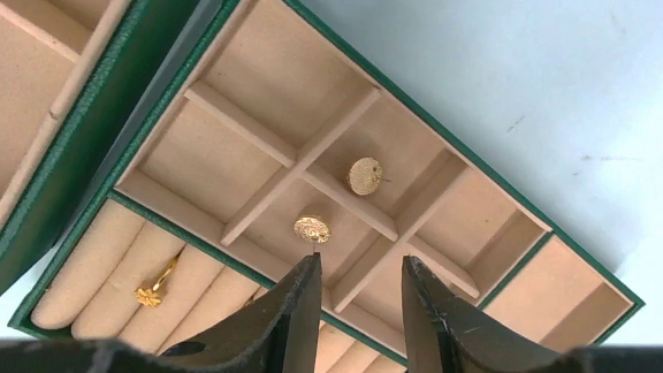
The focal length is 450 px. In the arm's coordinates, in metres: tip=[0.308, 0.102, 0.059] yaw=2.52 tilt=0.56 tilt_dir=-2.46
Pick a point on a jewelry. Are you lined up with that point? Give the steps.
Jewelry: at (147, 296)
Where the gripper would land: (345, 219)
Gap right in the image: about -0.076 m
Gap up in the image: about -0.019 m
Image right, in the arm's axes = (cos(yaw), sin(yaw)) = (cos(2.52), sin(2.52)) = (-0.813, 0.582)
Image up, in the arm's axes = (-sin(yaw), cos(yaw)) = (-0.582, -0.813)
Move = gap right * image right + gap up * image up = -0.076 * (-0.813, 0.582) + (-0.019) * (-0.582, -0.813) = (0.073, -0.029) m
New position = tip + move = (0.308, 0.102) + (0.073, -0.029) = (0.381, 0.073) m
Distance to move = sqrt(0.073^2 + (-0.029)^2) = 0.079 m
Lined up (within 0.02 m)? 0.079 >= 0.02, so no
